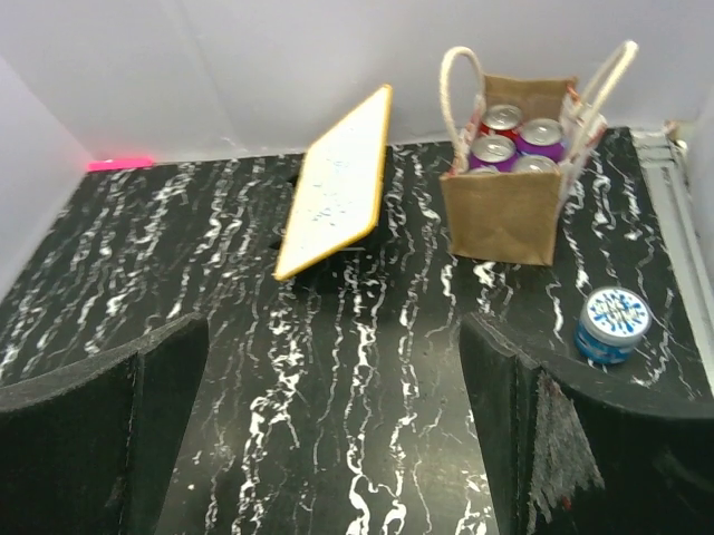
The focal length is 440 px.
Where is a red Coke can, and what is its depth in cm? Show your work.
Location: (502, 119)
Opposite edges: (483, 118), (520, 123)
Apparent size = √((520 - 483)² + (123 - 118)²) = 37 px
True size ≈ 5.0 cm
Distance from the camera = focal length · true size / apparent size = 440 · 5.0 / 37 = 59.5 cm
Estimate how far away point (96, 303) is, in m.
0.746
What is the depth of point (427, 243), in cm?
66.5
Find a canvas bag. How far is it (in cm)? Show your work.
Location: (502, 214)
Opposite edges: (538, 79), (538, 264)
Apparent size = 264 - 79 = 185 px
True size ≈ 25.1 cm
Distance from the camera = focal length · true size / apparent size = 440 · 25.1 / 185 = 59.7 cm
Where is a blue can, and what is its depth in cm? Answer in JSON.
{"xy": [616, 317], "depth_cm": 46.7}
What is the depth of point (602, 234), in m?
0.606
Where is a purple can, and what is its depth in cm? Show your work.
Location: (492, 151)
Opposite edges: (471, 150), (517, 155)
Apparent size = √((517 - 471)² + (155 - 150)²) = 46 px
True size ≈ 5.9 cm
Distance from the camera = focal length · true size / apparent size = 440 · 5.9 / 46 = 56.4 cm
